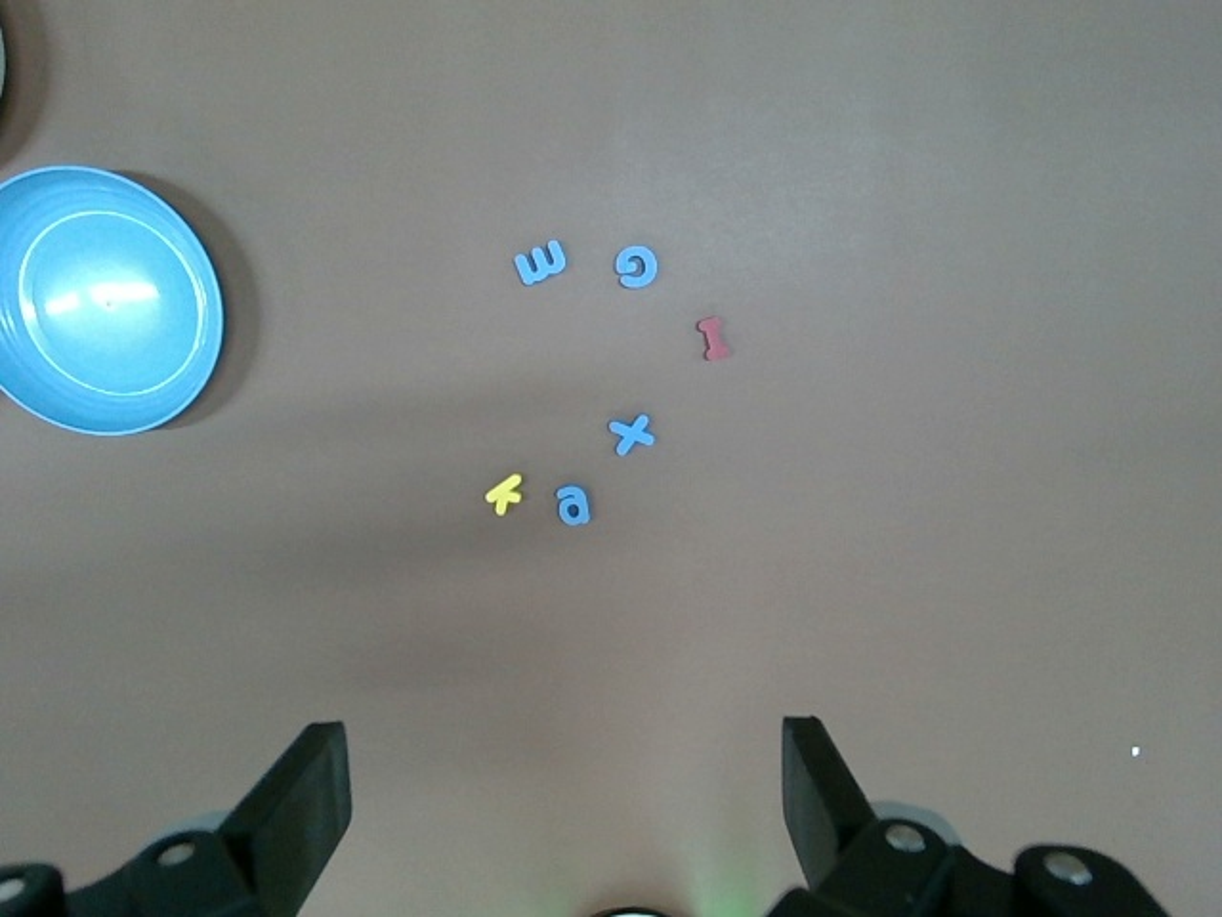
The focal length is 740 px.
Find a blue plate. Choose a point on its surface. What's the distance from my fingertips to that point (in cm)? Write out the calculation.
Where the fingertips would meet: at (566, 730), depth ≈ 16.4 cm
Blue plate: at (111, 319), depth ≈ 57.1 cm
Ahead = object depth - fingertip depth = 57.1 - 16.4 = 40.7 cm
Right of the fingertips ≈ -38.2 cm
Down from the fingertips ≈ -17.0 cm
Distance = √(ahead² + right² + down²) = √(40.7² + (-38.2)² + (-17.0)²) = 58.4 cm
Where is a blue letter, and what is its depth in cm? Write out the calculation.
Position in the image: (548, 262)
Opposite edges: (518, 273), (561, 253)
Size in the image = √((561 - 518)² + (273 - 253)²) = 47 px
True size ≈ 3.7 cm
Distance from the camera = focal length · true size / size in the image = 740 · 3.7 / 47 = 58.3 cm
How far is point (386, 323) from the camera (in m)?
0.579
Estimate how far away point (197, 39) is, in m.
0.532
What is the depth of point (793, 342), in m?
0.583
